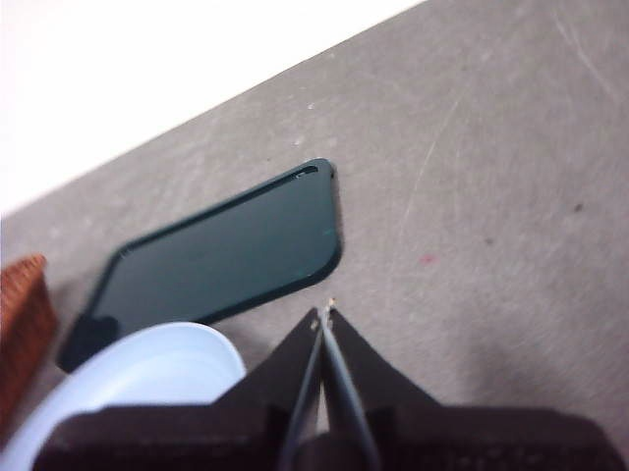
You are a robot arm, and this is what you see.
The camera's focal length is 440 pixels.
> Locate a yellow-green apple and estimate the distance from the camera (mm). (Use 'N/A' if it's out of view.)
N/A
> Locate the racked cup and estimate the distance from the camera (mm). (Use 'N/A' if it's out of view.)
N/A
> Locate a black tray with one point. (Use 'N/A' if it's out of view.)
<220, 250>
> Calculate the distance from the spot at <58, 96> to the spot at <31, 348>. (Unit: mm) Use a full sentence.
A straight line from the spot at <58, 96> to the spot at <31, 348> would be 496 mm long.
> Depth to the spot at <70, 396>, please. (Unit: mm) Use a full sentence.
The spot at <70, 396> lies at roughly 307 mm from the camera.
